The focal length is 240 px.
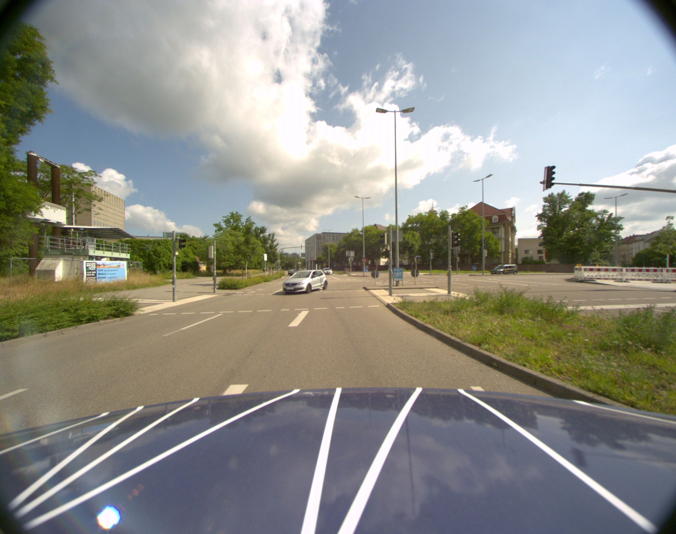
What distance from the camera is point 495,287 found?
596 inches

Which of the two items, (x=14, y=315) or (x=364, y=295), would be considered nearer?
(x=14, y=315)

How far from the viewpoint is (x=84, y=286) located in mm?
14044

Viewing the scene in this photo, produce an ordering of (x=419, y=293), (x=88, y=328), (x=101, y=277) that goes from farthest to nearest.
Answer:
(x=101, y=277) → (x=419, y=293) → (x=88, y=328)

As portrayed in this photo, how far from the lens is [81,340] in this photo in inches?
242

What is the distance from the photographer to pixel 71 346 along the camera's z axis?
5.64 metres

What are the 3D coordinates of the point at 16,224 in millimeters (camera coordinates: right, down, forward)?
(-14691, -2050, 10806)

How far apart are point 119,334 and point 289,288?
8.10 meters

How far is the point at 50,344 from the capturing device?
587 centimetres

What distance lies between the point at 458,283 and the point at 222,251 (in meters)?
33.3

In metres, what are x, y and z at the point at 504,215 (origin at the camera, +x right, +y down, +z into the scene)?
(52.04, -16.98, 74.85)

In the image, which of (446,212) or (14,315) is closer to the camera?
(14,315)

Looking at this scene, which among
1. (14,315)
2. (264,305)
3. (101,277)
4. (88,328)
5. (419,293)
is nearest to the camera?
(14,315)

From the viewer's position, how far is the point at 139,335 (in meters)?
6.45

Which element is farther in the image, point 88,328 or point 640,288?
point 640,288

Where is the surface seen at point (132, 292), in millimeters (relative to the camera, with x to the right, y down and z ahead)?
(-13406, 1491, 15422)

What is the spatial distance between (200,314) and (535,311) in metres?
10.9

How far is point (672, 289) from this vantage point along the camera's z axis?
1356 centimetres

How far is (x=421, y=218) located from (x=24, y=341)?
7664 centimetres

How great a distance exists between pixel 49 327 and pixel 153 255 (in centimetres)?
3680

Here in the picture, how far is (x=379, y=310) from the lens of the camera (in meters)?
8.71

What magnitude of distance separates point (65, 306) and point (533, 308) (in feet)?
42.5

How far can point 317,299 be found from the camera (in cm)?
1253
